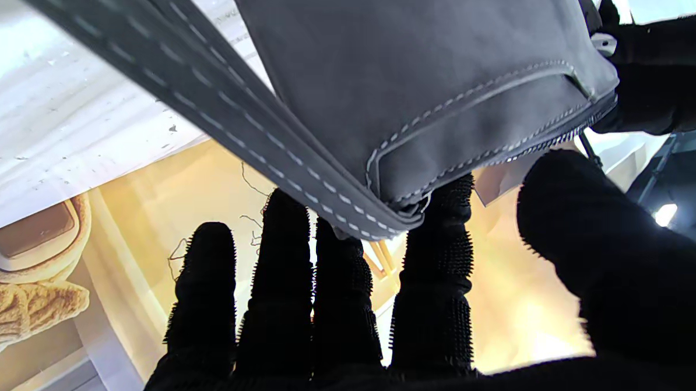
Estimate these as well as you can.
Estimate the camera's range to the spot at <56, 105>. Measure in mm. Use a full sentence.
The spot at <56, 105> has a depth from the camera of 227 millimetres.
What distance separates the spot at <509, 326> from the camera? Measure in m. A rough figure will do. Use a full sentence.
From the viewpoint of this photo, the spot at <509, 326> is 0.68 metres away.
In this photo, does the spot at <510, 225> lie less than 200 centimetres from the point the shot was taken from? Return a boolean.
true
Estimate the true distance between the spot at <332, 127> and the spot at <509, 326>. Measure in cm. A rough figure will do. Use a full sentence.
The real-world distance between the spot at <332, 127> and the spot at <509, 326> is approximately 74 centimetres.
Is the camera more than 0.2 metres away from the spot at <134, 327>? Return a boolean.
true
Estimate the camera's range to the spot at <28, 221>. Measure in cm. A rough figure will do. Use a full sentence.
From the lens, the spot at <28, 221> is about 40 centimetres away.
